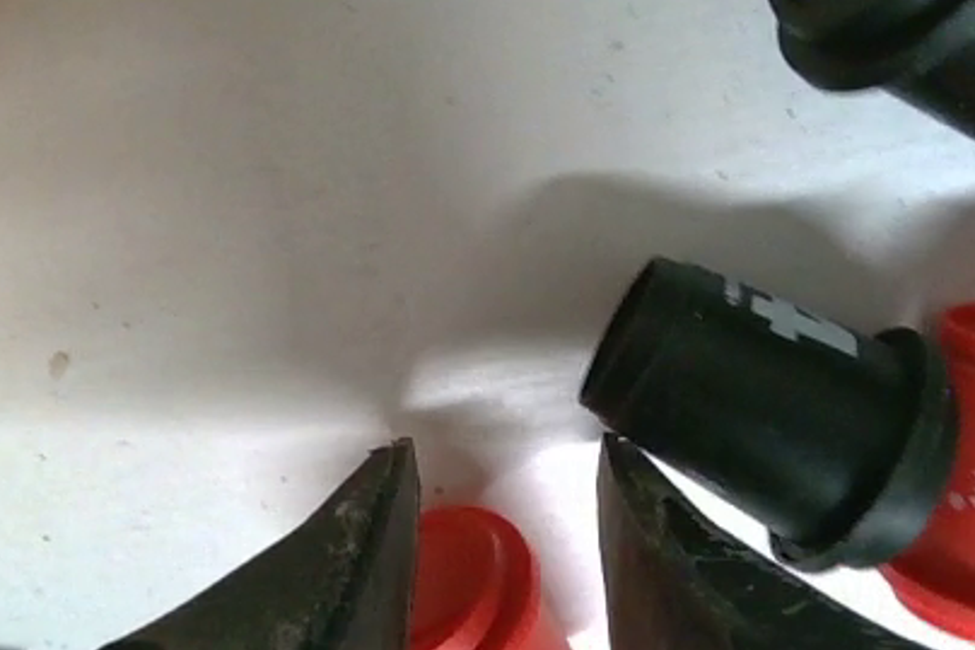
Is the black capsule more than 0.6 inches wide, edge to edge? (Y/N) -> Y.
Determine the length of the black capsule. Use inches. -> Approximately 2 inches.
